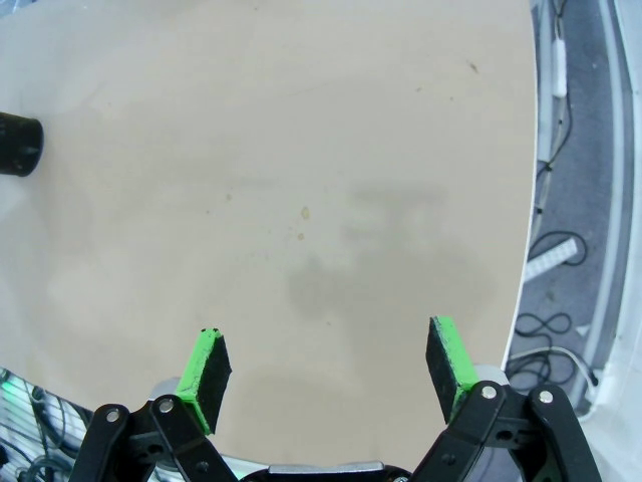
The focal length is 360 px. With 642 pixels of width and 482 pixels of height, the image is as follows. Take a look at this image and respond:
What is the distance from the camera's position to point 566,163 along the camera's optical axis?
3.583 ft

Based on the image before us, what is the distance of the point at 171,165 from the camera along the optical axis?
35.0 centimetres

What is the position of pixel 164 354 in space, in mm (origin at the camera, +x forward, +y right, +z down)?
(368, -176, 119)

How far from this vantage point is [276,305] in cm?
35.5

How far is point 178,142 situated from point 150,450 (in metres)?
0.32

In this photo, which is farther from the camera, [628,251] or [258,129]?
[628,251]

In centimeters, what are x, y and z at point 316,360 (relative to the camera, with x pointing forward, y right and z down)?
(35.8, -0.5, 11.5)

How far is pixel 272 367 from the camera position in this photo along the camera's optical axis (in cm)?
36.1

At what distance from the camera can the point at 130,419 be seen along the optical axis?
89mm

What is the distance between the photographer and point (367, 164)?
0.34 meters

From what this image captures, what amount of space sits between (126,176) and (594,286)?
1.49 metres

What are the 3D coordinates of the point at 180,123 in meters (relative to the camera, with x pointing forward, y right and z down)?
(0.346, -0.148, -0.131)

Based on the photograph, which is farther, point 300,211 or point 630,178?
point 630,178

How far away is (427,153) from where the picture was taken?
0.33 m

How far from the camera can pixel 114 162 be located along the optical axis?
1.161 feet

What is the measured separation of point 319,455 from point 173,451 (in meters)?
0.34

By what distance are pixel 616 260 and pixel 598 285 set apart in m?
0.14

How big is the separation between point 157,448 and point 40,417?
0.76m

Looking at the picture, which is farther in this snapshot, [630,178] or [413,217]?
[630,178]

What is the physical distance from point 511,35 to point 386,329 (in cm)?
34.9

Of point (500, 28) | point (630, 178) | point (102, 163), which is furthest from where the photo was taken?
point (630, 178)

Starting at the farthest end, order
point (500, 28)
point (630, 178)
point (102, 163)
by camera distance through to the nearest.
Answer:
1. point (630, 178)
2. point (102, 163)
3. point (500, 28)

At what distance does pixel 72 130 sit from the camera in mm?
354
